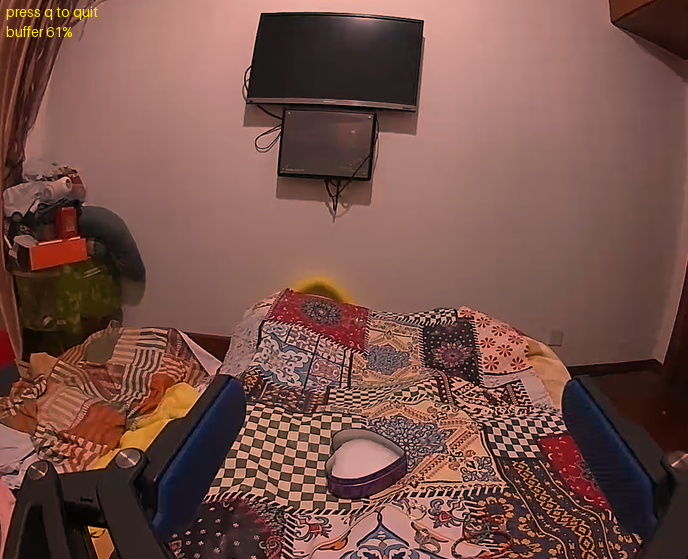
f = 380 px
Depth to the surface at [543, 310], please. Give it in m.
Around 1.72 m
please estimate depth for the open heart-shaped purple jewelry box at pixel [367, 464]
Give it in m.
Around 0.43 m
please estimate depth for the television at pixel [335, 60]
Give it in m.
Around 1.40 m
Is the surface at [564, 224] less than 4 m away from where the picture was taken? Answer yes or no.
Yes
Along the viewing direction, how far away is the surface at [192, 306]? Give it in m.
Around 1.75 m
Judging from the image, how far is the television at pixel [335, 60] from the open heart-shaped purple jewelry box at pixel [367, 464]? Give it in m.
Around 1.50 m
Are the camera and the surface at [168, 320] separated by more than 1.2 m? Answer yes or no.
Yes
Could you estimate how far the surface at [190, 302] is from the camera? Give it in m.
Around 1.75 m
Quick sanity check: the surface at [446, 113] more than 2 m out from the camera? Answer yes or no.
No
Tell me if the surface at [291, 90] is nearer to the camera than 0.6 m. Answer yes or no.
No
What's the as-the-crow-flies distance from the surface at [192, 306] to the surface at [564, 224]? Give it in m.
Around 1.86 m
